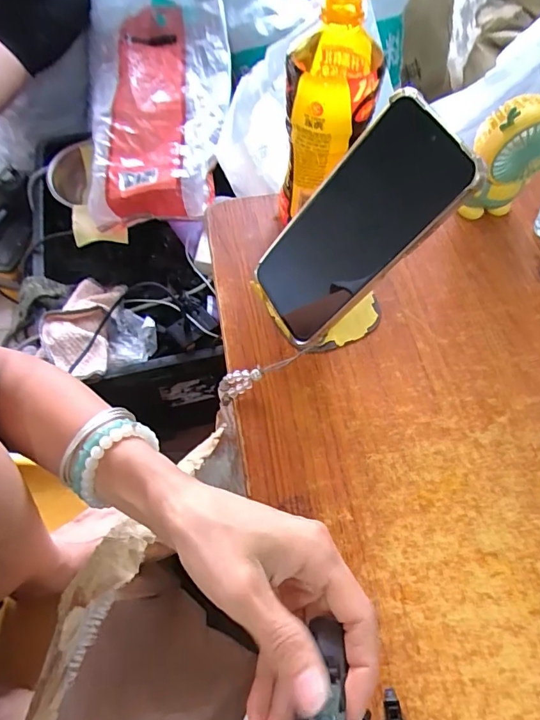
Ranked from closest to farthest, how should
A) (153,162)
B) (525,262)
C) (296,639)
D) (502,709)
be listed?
(296,639), (502,709), (525,262), (153,162)

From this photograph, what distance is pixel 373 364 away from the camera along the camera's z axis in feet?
1.231

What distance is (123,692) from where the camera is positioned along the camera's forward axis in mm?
425

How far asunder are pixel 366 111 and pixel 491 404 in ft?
0.784

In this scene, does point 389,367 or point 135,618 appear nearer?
point 389,367

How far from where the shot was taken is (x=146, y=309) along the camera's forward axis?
2.528ft

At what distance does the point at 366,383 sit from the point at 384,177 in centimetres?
15.3

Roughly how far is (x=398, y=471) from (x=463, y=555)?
0.066 meters

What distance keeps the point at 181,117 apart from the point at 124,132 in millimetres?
102

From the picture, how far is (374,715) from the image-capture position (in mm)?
267

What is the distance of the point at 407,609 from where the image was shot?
0.961 ft

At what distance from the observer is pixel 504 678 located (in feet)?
0.906

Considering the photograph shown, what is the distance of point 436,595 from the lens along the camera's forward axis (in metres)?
0.297

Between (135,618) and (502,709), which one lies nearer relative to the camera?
(502,709)

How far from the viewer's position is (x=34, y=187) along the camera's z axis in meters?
0.918

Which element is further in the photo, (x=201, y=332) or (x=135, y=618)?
(x=201, y=332)

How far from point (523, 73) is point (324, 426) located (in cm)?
54.6

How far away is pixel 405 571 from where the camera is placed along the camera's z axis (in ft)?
0.994

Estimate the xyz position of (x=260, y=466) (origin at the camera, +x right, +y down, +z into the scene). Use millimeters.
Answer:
(-7, 77, 335)

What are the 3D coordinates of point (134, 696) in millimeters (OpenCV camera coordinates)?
(-127, 316, 432)

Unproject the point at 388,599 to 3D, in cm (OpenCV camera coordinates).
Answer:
(7.5, 15.3, 29.6)

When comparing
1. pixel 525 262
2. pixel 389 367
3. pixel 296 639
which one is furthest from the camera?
pixel 525 262

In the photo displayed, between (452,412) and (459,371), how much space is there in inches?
1.48
